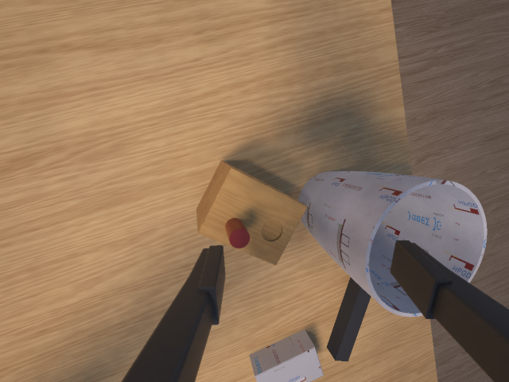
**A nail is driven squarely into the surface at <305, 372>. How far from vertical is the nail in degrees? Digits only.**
0

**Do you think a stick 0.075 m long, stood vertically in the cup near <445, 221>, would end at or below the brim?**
yes

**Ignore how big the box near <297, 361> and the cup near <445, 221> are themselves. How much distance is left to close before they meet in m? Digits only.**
0.115

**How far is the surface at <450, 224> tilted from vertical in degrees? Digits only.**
2

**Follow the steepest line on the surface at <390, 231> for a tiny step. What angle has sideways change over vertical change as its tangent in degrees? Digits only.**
5

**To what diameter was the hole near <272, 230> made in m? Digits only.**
0.017

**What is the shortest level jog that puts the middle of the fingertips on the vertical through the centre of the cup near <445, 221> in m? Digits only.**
0.100

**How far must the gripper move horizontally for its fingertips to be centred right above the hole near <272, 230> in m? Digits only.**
0.025

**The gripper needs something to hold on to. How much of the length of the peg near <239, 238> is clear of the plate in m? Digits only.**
0.024

